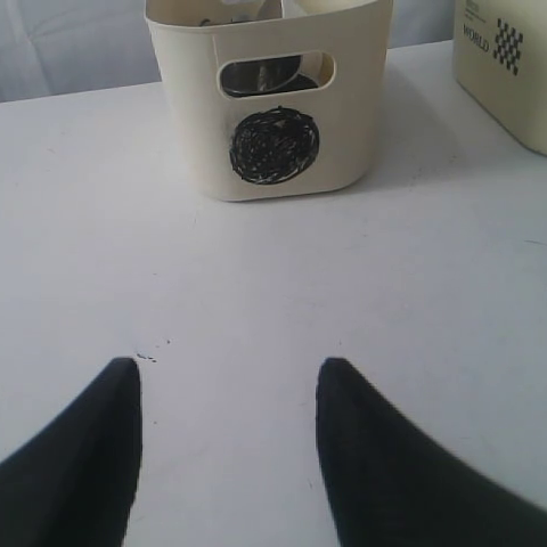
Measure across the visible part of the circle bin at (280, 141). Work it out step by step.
Real span ≈ 15.3 cm
Edge pixels: (168, 100), (378, 100)
Span in pixels = 378 − 168 = 210 px
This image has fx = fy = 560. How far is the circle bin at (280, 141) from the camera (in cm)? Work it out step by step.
Distance from the camera = focal length × real span / span in pixels = 560 × 15.3 / 210 = 40.8 cm
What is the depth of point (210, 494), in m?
0.260
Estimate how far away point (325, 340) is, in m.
0.326
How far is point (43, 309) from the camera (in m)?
0.374
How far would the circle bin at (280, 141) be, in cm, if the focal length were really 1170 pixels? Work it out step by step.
Distance from the camera = focal length × real span / span in pixels = 1170 × 15.3 / 210 = 85.2 cm
